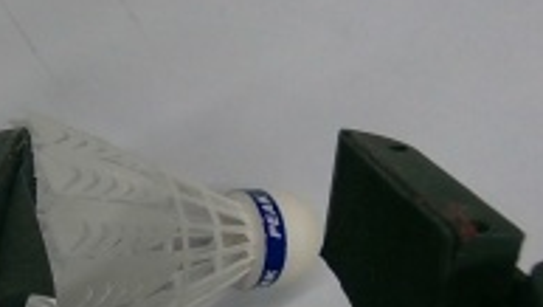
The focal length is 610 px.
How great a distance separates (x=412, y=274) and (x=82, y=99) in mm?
111

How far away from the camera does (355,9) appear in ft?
0.659

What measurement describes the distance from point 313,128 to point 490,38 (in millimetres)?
67

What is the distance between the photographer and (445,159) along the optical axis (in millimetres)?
198

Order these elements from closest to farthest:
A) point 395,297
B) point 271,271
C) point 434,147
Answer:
1. point 395,297
2. point 271,271
3. point 434,147

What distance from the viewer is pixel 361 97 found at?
0.638 ft

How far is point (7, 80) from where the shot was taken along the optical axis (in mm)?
164

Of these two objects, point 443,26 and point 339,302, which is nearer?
point 339,302

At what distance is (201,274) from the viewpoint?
14.2cm

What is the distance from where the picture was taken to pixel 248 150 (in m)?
0.180

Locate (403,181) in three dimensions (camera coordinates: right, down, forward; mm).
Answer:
(20, 5, 98)

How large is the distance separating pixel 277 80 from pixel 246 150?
0.024 meters

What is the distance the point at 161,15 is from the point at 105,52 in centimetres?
2.0

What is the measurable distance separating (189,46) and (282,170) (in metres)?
0.045

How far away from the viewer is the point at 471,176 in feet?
0.653

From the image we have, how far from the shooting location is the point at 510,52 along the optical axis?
213mm

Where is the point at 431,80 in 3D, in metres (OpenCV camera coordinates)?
(0.048, -0.022, 0.203)

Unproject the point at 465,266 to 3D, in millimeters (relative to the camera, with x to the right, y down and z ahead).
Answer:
(25, 15, 84)

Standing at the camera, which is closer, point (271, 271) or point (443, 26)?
point (271, 271)

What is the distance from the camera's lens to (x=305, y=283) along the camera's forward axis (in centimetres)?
17.6

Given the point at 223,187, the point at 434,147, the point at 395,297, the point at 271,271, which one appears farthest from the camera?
the point at 434,147

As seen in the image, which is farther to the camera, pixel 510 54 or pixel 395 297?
pixel 510 54

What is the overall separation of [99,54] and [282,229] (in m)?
0.073
